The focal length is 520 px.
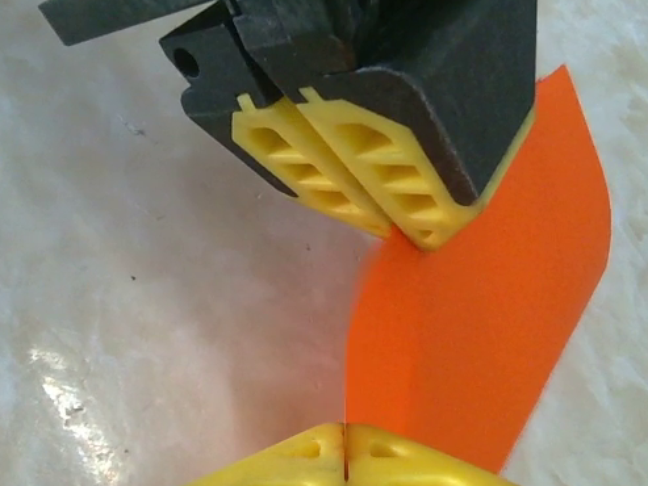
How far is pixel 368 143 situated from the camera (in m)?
0.095

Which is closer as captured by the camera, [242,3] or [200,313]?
[242,3]

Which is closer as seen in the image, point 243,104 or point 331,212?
point 243,104

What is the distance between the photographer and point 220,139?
0.113 m

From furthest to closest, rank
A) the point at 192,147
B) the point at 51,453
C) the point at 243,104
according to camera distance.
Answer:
the point at 192,147
the point at 51,453
the point at 243,104

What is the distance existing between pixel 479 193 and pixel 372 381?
0.060 metres

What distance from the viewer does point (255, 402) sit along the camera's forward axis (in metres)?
0.150

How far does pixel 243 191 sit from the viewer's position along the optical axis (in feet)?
0.602

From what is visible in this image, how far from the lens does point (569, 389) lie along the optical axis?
0.632ft

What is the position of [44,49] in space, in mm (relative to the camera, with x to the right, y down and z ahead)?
(-97, -67, 182)

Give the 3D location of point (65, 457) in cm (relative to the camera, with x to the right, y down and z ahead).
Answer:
(-6.4, 5.3, 12.8)

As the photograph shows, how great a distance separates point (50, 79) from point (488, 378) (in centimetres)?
17.9

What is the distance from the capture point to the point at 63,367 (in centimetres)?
13.8

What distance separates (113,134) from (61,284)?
0.184ft

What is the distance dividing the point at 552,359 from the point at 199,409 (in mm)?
132

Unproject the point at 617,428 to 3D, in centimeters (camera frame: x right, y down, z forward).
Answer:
(11.3, 7.2, 19.2)

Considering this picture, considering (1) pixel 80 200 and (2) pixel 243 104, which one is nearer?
(2) pixel 243 104

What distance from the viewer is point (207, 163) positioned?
183 mm

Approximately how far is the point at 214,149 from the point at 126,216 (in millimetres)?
41

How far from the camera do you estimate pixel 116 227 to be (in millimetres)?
161

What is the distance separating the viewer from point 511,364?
0.179m

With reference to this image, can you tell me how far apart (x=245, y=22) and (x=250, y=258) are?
0.103 m

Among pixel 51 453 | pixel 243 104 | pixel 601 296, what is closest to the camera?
pixel 243 104
